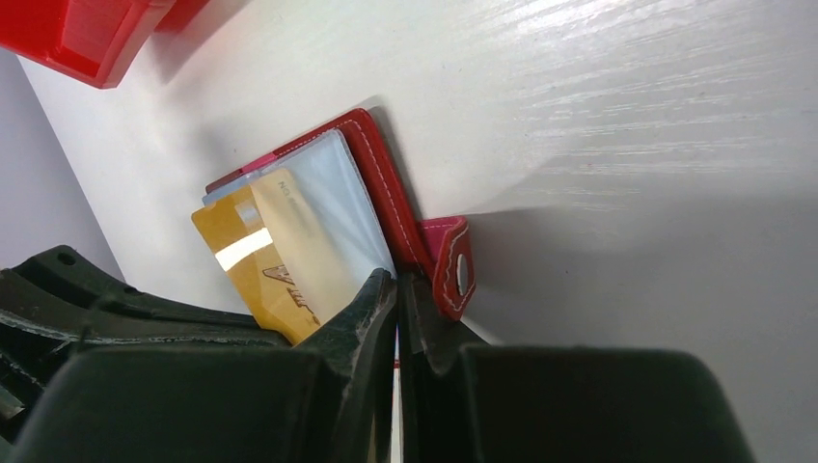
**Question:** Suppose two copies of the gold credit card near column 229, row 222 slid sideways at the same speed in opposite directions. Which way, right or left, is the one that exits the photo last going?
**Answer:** Right

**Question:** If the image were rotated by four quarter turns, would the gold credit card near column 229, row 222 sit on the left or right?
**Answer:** Left

